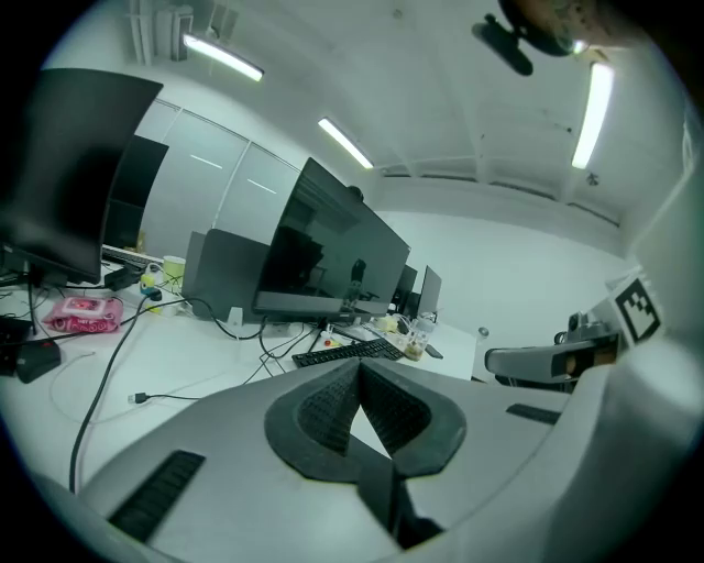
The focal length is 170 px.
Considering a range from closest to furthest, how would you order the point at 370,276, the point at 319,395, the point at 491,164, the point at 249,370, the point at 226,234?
the point at 319,395
the point at 249,370
the point at 226,234
the point at 370,276
the point at 491,164

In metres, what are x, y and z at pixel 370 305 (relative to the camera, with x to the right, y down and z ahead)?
(0.060, 0.105, 0.667)

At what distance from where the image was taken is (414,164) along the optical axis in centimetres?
307.6

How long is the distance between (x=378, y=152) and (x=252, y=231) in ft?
9.83

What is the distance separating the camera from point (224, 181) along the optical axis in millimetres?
1835

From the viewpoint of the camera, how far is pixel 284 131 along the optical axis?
82.89 inches

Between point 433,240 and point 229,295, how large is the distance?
3133 mm

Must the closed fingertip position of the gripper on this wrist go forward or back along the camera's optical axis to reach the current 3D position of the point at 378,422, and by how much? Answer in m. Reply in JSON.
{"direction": "back", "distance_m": 0.028}

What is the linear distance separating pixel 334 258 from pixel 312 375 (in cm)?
38.8

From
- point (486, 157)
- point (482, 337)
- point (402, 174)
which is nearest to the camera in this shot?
point (482, 337)

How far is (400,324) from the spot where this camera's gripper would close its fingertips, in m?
0.98

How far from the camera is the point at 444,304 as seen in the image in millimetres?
2485

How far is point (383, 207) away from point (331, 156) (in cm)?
161.7

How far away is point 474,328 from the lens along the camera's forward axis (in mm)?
2122

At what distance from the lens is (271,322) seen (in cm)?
50.3

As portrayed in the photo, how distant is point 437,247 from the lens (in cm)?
277.9

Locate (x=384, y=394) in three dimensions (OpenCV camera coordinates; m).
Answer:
(0.016, 0.064, 0.081)

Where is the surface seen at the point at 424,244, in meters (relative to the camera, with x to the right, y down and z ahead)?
(1.280, -0.648, 2.940)

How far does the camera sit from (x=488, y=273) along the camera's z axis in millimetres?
2170

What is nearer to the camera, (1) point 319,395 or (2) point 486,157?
(1) point 319,395

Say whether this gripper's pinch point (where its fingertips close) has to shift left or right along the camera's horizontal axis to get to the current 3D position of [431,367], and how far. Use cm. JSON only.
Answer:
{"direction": "right", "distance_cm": 29.7}

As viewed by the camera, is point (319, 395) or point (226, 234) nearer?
point (319, 395)

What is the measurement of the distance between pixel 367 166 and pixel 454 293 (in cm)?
265.7

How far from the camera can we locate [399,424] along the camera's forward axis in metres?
0.07

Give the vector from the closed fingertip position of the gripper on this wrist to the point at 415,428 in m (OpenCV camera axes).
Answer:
(0.018, 0.012, -0.054)

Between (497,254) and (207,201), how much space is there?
4.39m

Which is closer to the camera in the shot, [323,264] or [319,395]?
[319,395]
